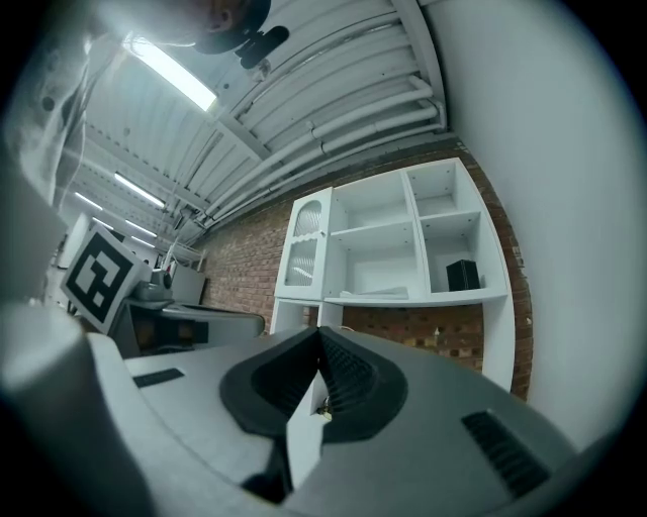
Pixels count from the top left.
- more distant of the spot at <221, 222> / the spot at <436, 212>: the spot at <221, 222>
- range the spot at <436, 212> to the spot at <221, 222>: 130 inches
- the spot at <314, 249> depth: 30 inches
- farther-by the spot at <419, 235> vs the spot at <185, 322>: 17 inches
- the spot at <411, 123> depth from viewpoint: 34 inches
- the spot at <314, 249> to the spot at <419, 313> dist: 24 inches
